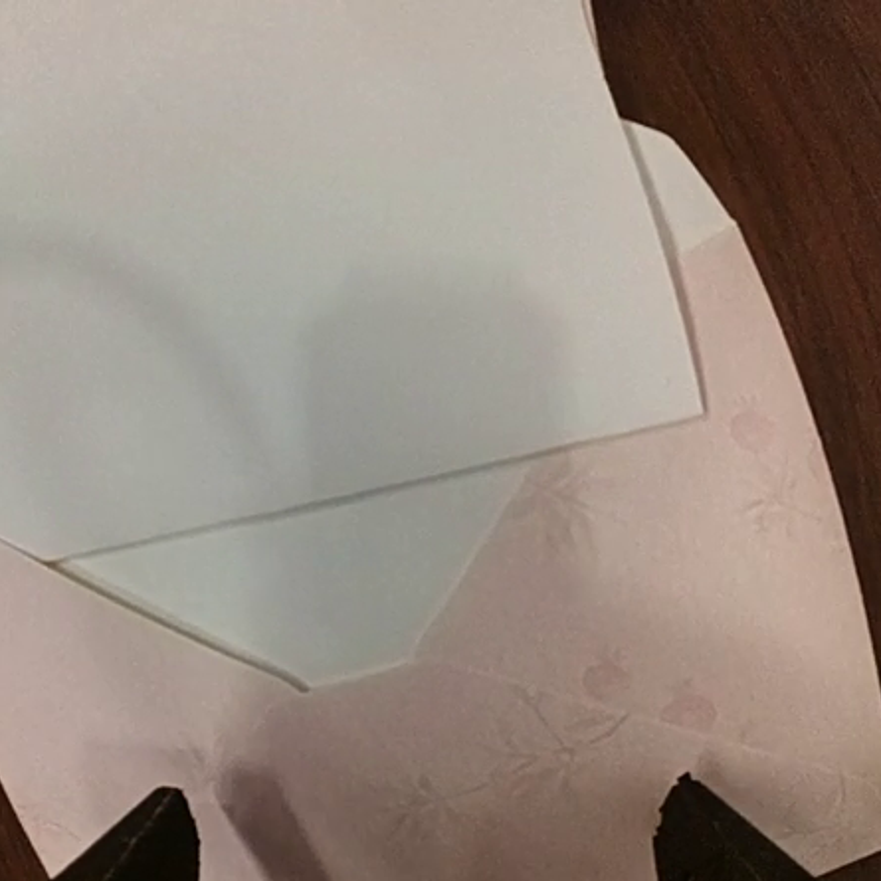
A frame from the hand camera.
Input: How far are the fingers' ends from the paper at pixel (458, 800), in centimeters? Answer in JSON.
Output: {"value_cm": 0.9}
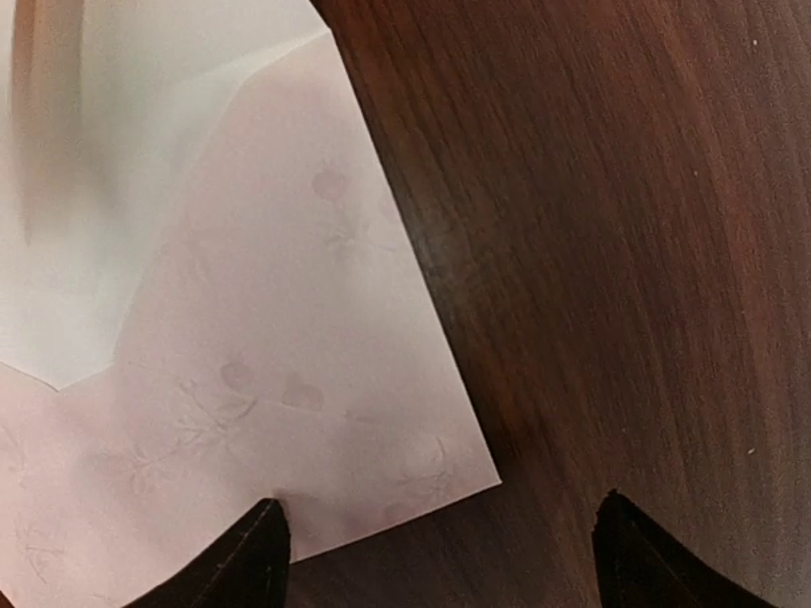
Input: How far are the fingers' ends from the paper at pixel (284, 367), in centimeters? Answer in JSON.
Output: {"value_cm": 5.0}
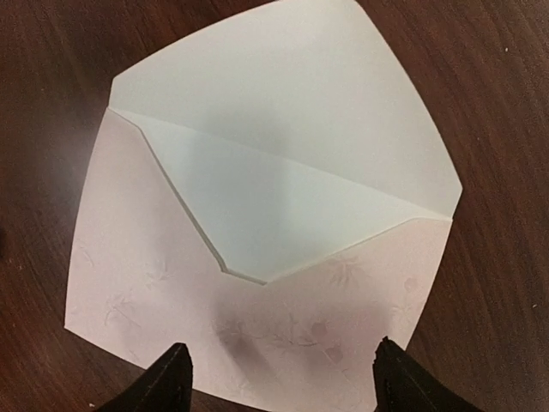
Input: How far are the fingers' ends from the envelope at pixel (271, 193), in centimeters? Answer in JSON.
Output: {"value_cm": 6.2}
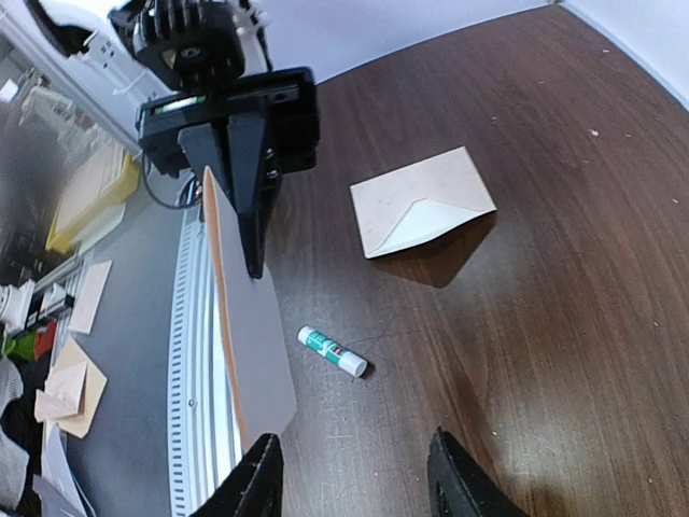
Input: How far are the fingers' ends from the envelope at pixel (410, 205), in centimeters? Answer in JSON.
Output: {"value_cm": 37.6}
